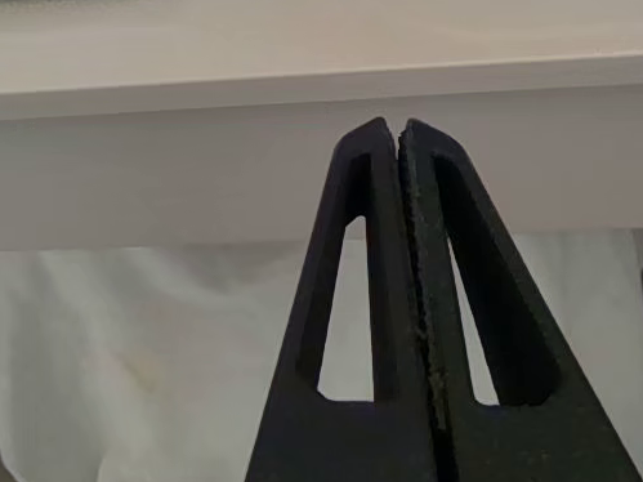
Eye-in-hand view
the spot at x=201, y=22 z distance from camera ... 375 millimetres
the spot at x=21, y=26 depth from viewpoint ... 390 millimetres
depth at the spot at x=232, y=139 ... 364 millimetres
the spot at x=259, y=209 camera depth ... 396 millimetres
